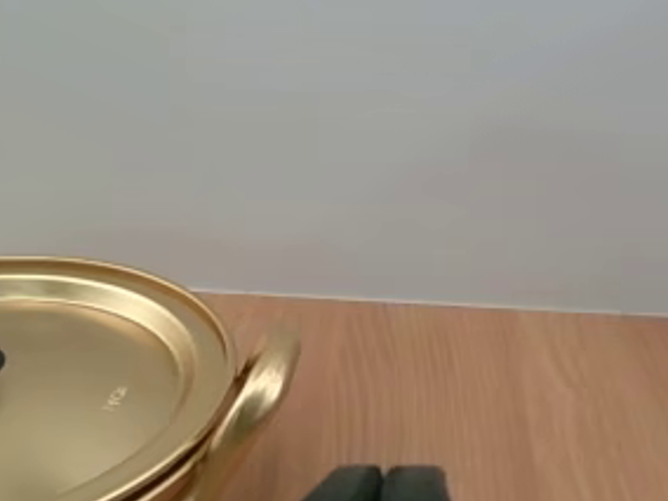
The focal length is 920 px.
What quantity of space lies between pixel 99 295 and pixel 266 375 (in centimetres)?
9.1

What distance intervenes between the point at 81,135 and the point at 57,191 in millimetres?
35

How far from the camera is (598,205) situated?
47.4 cm

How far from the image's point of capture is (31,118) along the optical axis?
0.482m

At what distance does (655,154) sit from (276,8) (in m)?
0.203

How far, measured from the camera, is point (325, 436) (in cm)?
39.6

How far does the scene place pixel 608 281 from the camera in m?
0.492

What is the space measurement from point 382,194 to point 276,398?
0.219 metres

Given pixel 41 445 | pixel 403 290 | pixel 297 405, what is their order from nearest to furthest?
pixel 41 445 < pixel 297 405 < pixel 403 290

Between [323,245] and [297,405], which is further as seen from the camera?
[323,245]

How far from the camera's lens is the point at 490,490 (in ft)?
1.185

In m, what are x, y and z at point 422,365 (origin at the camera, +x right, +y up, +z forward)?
(0.044, -0.057, 0.447)

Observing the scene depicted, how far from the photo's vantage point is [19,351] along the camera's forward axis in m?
0.306

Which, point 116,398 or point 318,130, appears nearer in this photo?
point 116,398

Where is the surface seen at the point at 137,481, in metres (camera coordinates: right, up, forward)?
(-0.051, -0.062, 0.253)

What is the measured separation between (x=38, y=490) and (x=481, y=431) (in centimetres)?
20.2

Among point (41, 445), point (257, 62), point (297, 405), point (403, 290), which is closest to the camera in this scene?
point (41, 445)

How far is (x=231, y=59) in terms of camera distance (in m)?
0.459

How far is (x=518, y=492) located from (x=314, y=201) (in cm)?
19.7

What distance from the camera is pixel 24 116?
1.584 feet

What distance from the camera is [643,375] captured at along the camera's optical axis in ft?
1.441

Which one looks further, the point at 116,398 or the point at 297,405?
the point at 297,405

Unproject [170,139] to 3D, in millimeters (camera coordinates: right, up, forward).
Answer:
(-80, 55, 481)
